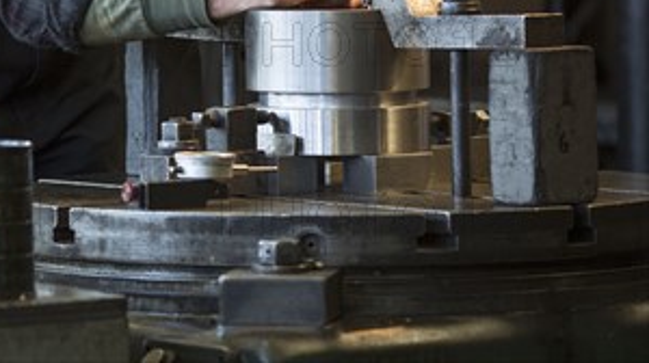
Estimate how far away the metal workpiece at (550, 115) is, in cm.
340.5
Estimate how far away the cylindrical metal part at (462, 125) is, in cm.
346.4
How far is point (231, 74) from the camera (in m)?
3.70
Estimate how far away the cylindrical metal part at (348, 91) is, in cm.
351.1
